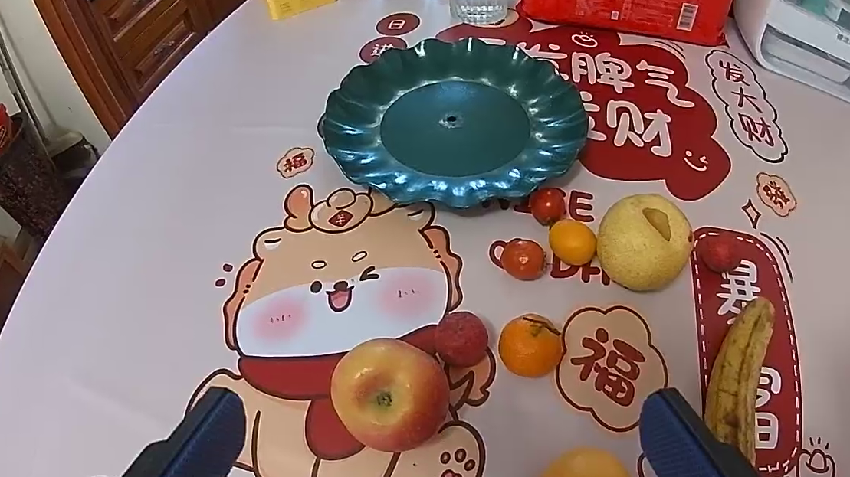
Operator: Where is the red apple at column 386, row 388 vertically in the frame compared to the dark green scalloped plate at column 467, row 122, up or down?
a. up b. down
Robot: b.
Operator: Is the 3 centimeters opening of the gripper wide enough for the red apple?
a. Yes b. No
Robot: b.
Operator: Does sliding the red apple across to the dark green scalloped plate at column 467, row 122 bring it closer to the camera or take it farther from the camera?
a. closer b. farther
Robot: b.
